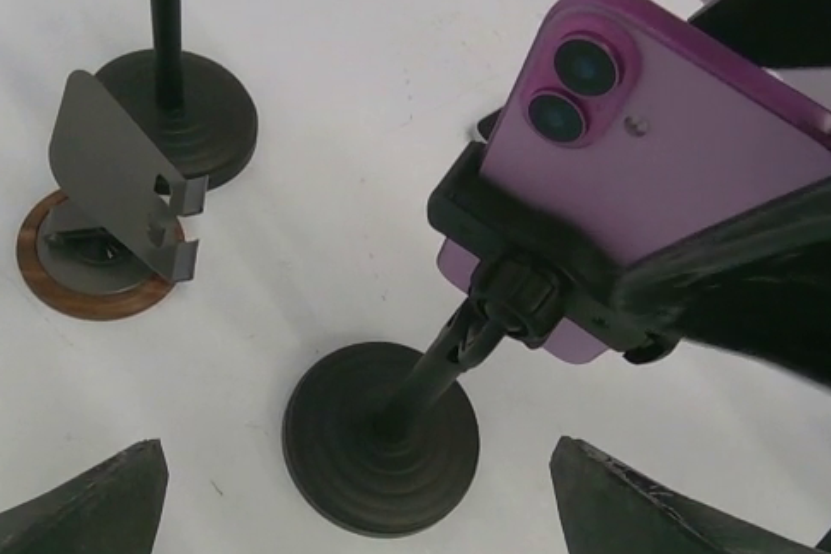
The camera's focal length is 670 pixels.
The remaining forward travel before the fingers are even with the purple-cased phone at (x=672, y=134) is 5 cm.
The approach-axis offset between the TCP and the bent grey metal bracket at (x=122, y=185) is 20 cm.
Ignoring sideways offset, the brown disc at (x=94, y=308) is ahead of the fingertips along the gripper's axis by 18 cm.
